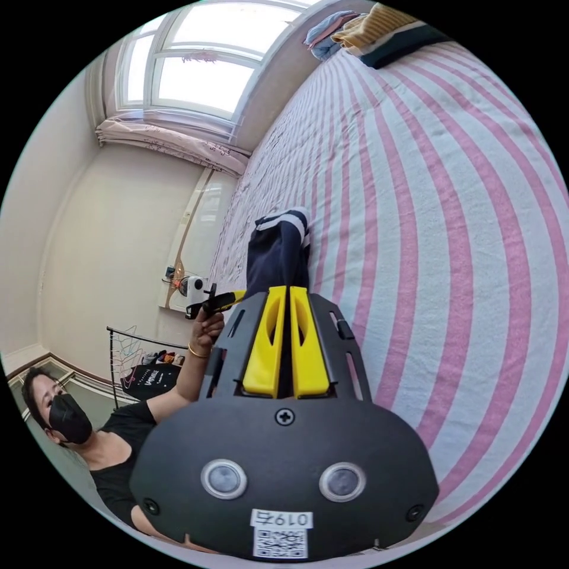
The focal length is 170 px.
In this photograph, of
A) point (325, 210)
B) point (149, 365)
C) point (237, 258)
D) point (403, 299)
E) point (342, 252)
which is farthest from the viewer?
point (149, 365)

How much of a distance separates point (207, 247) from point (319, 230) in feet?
6.827

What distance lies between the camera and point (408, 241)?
0.103 m

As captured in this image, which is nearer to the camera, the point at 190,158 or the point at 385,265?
the point at 385,265

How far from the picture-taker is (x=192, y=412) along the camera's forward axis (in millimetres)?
42

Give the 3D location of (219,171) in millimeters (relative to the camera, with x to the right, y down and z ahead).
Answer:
(-1004, -1758, 2031)

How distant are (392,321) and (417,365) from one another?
36 millimetres

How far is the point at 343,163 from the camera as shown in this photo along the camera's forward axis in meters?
0.199

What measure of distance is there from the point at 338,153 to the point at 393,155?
13.2 cm

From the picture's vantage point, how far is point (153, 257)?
5.550ft

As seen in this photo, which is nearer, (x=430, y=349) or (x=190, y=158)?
(x=430, y=349)

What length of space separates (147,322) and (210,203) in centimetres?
178.3

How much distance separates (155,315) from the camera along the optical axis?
167.0 centimetres

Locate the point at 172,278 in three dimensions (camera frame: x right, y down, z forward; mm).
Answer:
(-1369, -112, 1733)

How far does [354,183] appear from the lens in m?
0.173

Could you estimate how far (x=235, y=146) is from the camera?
5.800ft

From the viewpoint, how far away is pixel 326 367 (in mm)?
66
